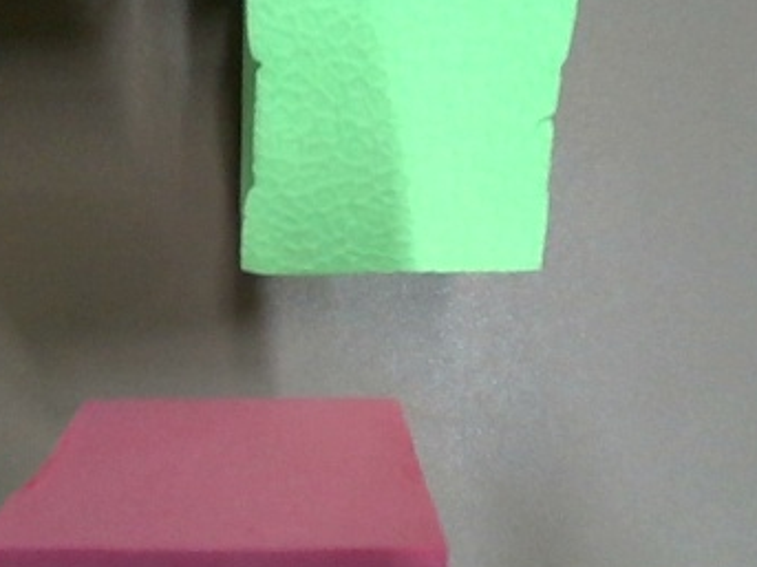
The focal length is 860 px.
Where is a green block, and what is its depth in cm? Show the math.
Location: (402, 91)
Edge pixels: (246, 108), (553, 115)
Apparent size = sqrt((553 - 246)^2 + (115 - 108)^2) = 307 px
Physical size: about 5.7 cm
Distance from the camera = focal length * physical size / apparent size = 860 * 5.7 / 307 = 16.0 cm
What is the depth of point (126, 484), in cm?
12.5
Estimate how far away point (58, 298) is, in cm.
22.6
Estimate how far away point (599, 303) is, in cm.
23.7
